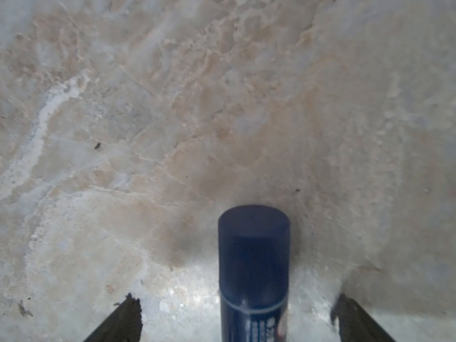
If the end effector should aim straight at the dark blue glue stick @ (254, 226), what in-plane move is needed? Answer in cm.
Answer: 0.7 centimetres right, 3.5 centimetres up
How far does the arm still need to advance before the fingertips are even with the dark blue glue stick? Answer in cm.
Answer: 0.5 centimetres
